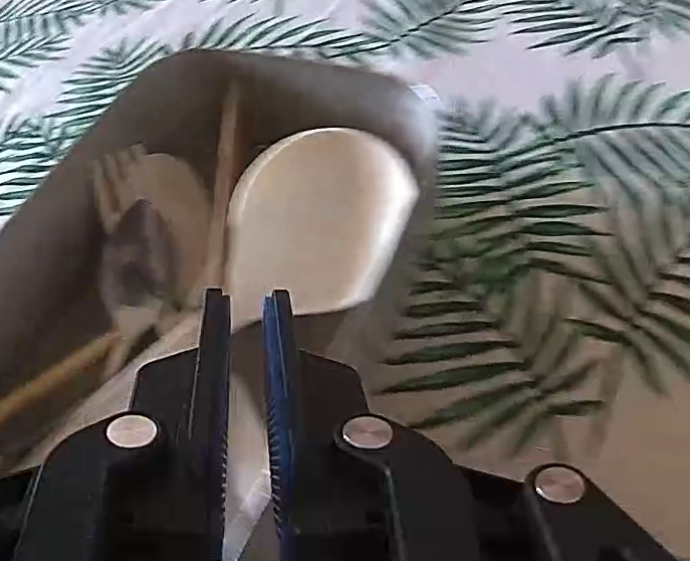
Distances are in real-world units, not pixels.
Question: distance point <558, 370> and point <423, 124>
Roughly is fine.
Answer: ~9 cm

Question: Find the depth of point <513, 243>. Roughly is fine.
Answer: ~23 cm

Question: Could you figure out which of point <558, 370> and point <326, 468> is farther away?
Answer: Point <558, 370>

Question: point <423, 124> vs point <221, 16>, which is further away
Answer: Point <221, 16>

Question: What's the camera depth reading for point <518, 197>? Roughly is fine.
Answer: ~24 cm

Question: i need the depth for point <187, 387>
Roughly is fine.
Answer: ~10 cm

Question: Estimate the true distance between point <187, 387> and point <513, 243>. Roughly is fine.
Answer: ~16 cm

Question: how far apart point <518, 197> and point <221, 16>
Roughly is fine.
Answer: ~21 cm

